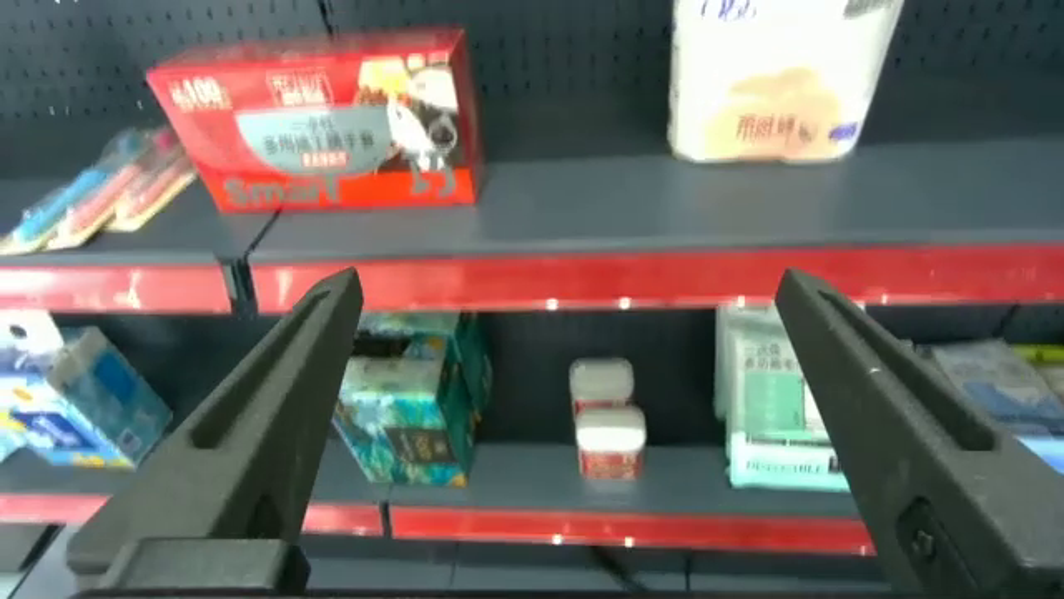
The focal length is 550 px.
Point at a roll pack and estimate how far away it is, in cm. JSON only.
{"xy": [782, 84], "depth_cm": 42.7}
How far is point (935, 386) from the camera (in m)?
0.087
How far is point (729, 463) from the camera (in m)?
0.717
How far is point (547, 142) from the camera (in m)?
0.554
